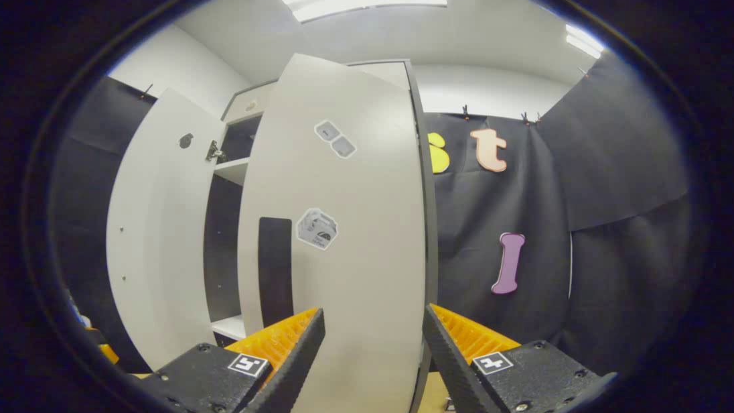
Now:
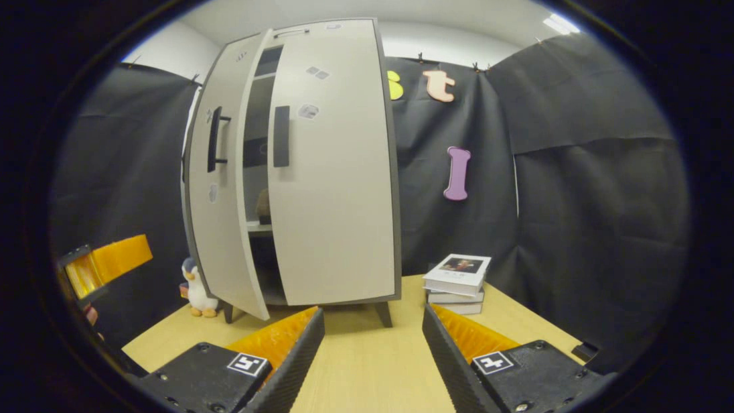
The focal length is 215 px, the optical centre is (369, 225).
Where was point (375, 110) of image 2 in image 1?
[411, 234]
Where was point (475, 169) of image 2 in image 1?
[528, 255]
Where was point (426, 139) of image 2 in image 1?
[476, 224]
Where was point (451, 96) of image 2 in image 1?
[503, 164]
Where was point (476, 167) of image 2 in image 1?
[529, 253]
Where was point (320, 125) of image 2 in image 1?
[329, 261]
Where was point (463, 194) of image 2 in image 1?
[512, 286]
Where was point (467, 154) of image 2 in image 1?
[521, 239]
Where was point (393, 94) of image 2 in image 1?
[436, 164]
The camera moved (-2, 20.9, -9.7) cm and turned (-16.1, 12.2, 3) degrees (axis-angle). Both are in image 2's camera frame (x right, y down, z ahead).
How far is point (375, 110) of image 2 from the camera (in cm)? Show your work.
Match in image 1: (411, 234)
Lens distortion: too large to triangulate
Depth ≈ 40.8 cm
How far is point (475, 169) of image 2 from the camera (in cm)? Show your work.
Match in image 1: (528, 255)
Lens distortion: too large to triangulate
Depth ≈ 95.8 cm
